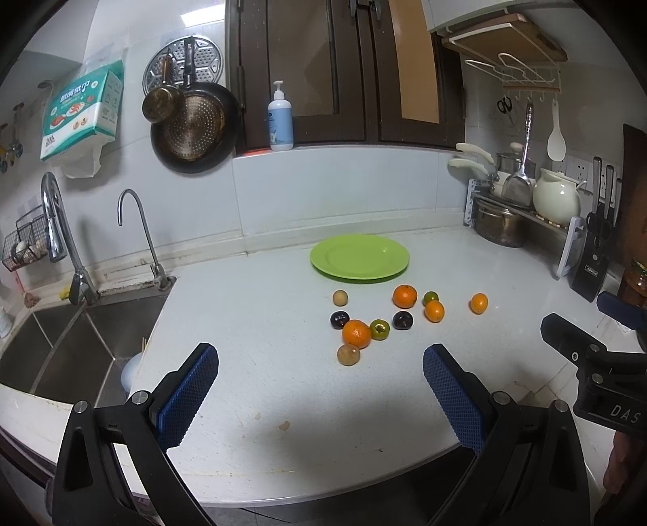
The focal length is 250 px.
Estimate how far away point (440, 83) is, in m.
0.57
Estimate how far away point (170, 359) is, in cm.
30.8
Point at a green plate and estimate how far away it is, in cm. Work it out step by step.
Pixel: (360, 258)
Edge pixels: (309, 258), (409, 258)
Size in pixels = 409 - 309 = 100 px
Real size ≈ 21.4 cm
Distance = focal length · real size / size in pixels = 250 · 21.4 / 100 = 53.5 cm
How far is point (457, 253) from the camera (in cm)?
55.7
